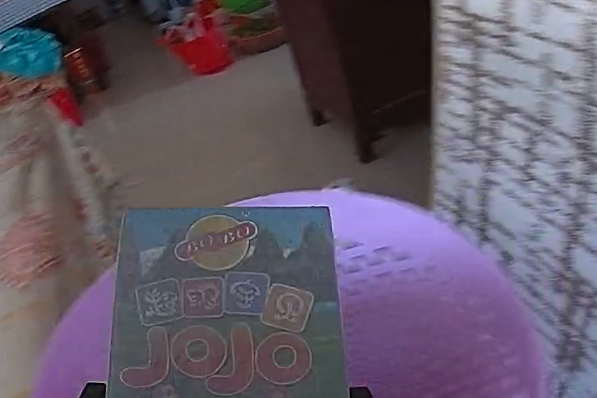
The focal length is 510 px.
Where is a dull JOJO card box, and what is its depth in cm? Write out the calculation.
Position in the image: (230, 321)
Edges: (106, 385), (348, 385)
Size in the image = 348 - 106 = 242 px
Real size: about 5.4 cm
Distance from the camera = focal length * real size / size in the image = 510 * 5.4 / 242 = 11.4 cm
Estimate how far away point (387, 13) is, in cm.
130.1
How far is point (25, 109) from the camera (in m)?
0.65
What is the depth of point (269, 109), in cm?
205.6
